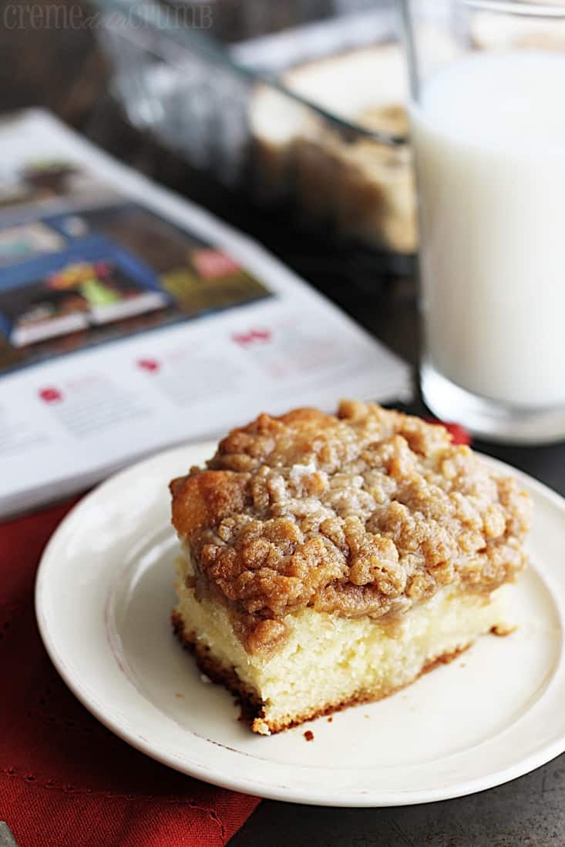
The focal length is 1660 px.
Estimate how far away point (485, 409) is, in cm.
55.0
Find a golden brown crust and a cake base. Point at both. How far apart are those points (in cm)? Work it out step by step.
Golden brown crust: at (344, 517), depth ≈ 41.5 cm
Cake base: at (332, 651), depth ≈ 41.2 cm
Offset in the image plane ≈ 3.3 cm
Depth offset = 41.5 - 41.2 = 0.3 cm
Distance = sqrt(offset in the image plane^2 + depth offset^2) = sqrt(3.3^2 + 0.3^2) = 3.3 cm
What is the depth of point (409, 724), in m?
0.416
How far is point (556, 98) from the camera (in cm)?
50.6
